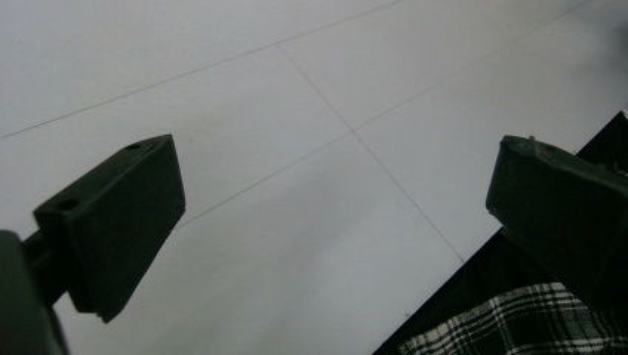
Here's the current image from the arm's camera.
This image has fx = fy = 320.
Between point 412,142 and point 416,287, which is nearer the lens?

point 416,287

Measured from the camera, is point 582,51 farther than point 274,89? Write 1 for yes and 0 for no.

1

Are the camera and point 76,176 separated by more than 250 millimetres? Write 1 for yes and 0 for no.

0

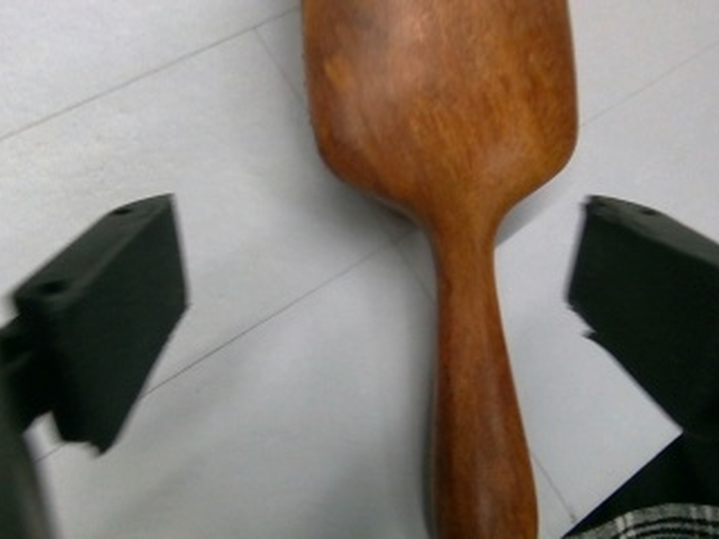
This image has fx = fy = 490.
Between point 210,48 and point 10,205, which is nearer the lens?

point 10,205

Measured from the camera, is point 174,308 farther than point 605,441? Write 1 for yes and 0 for no.

0

Are the camera and point 612,171 separated by more than 80 millimetres? Write 1 for yes and 0 for no.

1

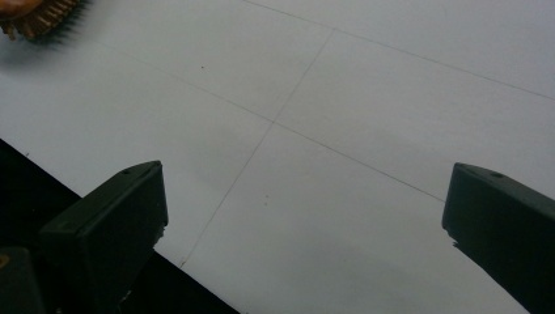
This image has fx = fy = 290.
Between point 43,141 and point 185,254, which is nearer the lens?

point 185,254

Measured from the camera, is point 335,283 farther than point 15,149? Write 1 for yes and 0 for no.

0

Are the camera and point 182,244 separated by more than 80 millimetres? Write 1 for yes and 0 for no.

1

